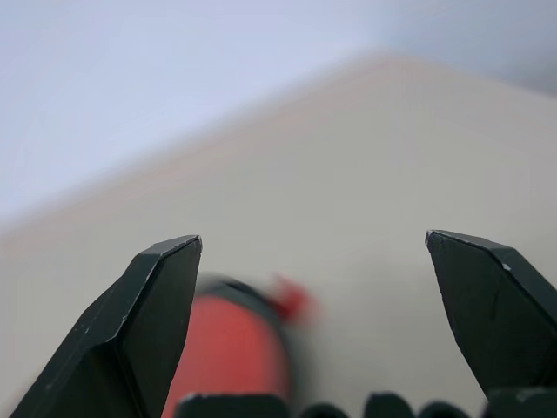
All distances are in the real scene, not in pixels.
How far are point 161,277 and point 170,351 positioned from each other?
0.02m

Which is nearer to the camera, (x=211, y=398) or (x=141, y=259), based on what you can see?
(x=211, y=398)

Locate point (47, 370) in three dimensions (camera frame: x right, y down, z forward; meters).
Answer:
(-0.036, 0.026, 0.054)

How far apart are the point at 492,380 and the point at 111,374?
0.255 ft

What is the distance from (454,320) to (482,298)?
0.046 ft

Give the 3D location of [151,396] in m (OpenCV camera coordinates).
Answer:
(-0.024, 0.037, 0.067)

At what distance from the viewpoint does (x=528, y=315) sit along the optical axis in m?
0.06

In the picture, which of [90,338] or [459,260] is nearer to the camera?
[90,338]

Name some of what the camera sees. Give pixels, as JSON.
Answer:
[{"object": "case", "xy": [231, 357]}]

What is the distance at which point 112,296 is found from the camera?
0.07m

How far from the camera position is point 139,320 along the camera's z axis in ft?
0.21

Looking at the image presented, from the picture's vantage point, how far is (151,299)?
6.8 centimetres

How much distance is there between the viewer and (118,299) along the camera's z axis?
0.07 meters

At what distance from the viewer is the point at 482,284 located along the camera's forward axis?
0.08 meters

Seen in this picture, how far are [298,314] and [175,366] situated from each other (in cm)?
12.6

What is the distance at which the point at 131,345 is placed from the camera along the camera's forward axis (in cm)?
6.1

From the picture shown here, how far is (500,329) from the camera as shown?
70 mm
